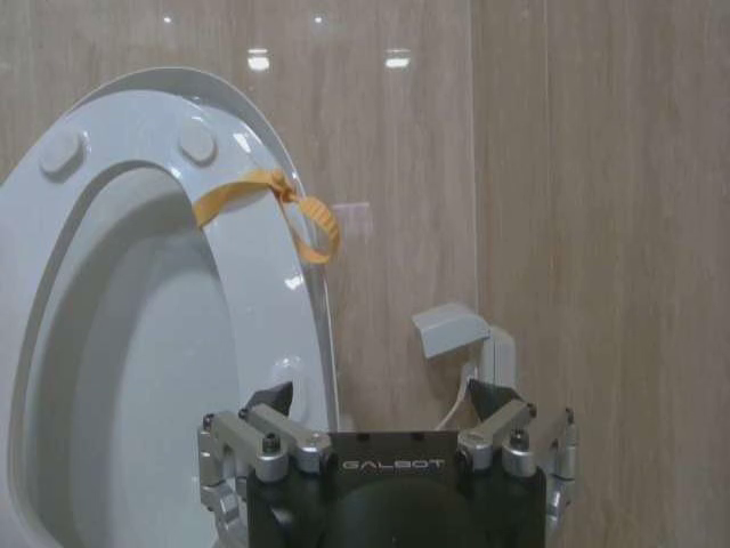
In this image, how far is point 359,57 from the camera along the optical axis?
0.717 meters

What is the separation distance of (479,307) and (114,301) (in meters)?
0.598

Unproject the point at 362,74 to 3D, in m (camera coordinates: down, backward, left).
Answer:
(-0.299, -0.716, 0.013)

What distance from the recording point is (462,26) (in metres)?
0.747

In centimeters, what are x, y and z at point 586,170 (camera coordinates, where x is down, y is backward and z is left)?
(-9.8, -43.6, -25.6)

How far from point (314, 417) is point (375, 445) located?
199 mm

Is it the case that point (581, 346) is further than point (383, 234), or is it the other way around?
point (383, 234)

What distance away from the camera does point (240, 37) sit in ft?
2.269

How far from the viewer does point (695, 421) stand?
1.033 ft

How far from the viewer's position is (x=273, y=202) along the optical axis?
36.5 centimetres

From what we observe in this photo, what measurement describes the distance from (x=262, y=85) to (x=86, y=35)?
323 millimetres

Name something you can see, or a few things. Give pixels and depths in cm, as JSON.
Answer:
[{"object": "round bumpers", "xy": [196, 139], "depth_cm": 36.2}, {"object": "strap", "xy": [322, 220], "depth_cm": 35.2}]

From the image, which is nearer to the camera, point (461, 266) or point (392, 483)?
point (392, 483)

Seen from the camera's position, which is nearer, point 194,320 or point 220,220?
point 220,220

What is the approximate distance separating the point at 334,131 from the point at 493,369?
0.429m

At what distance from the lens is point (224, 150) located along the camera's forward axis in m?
0.367

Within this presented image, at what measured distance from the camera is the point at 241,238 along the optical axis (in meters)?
0.358

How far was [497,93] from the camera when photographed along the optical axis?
2.116 feet
